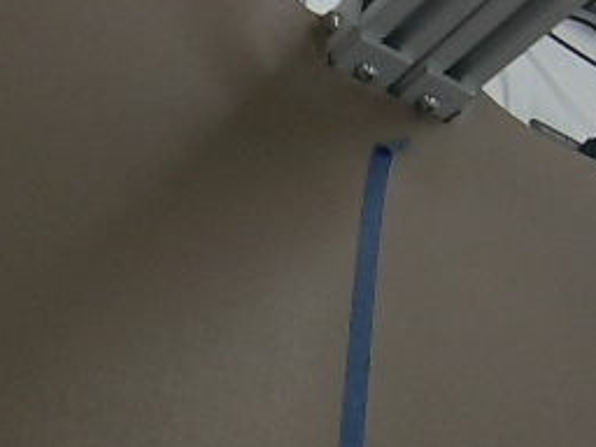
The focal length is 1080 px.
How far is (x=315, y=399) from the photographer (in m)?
0.38

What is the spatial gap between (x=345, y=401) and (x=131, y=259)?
92 millimetres

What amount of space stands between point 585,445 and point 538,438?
0.080 ft

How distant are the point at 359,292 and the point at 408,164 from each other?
7.4 centimetres

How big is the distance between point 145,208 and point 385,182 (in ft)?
0.38

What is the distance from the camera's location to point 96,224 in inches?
14.34

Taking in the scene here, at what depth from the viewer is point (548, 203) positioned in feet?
1.66

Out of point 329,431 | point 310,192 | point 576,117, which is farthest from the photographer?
point 576,117

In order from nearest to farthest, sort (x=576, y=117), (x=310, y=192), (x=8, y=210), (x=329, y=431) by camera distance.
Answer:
1. (x=8, y=210)
2. (x=329, y=431)
3. (x=310, y=192)
4. (x=576, y=117)

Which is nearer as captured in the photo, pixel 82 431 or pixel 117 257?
pixel 82 431

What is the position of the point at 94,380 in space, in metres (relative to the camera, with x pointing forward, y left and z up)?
(0.336, 0.064, -0.050)

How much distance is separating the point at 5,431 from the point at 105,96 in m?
0.14

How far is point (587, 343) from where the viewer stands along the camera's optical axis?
0.47 metres

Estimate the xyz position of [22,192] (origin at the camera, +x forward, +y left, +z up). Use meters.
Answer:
(0.354, 0.092, 0.011)

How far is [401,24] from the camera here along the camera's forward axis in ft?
1.46

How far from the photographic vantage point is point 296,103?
445 millimetres

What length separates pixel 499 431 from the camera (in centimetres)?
42.2

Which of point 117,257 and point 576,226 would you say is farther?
point 576,226

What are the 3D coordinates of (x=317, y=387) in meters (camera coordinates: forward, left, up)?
(0.384, -0.007, -0.058)

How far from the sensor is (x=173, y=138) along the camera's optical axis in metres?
0.40

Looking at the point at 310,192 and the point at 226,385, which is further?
the point at 310,192

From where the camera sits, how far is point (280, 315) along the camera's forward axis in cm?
39.0

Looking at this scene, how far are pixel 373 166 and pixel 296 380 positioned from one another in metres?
0.11
